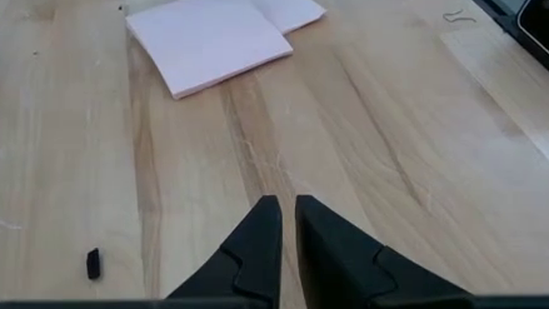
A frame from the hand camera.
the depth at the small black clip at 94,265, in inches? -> The camera is 6.1 inches from the small black clip at 94,265.
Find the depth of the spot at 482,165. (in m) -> That's 0.196 meters.
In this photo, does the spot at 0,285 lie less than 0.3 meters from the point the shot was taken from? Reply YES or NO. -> YES
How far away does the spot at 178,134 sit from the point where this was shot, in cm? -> It's about 20.0 centimeters away.
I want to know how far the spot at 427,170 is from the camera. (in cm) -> The camera is 19.2 centimeters from the spot at 427,170.
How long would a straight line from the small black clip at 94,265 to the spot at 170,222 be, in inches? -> Estimated: 1.3 inches.
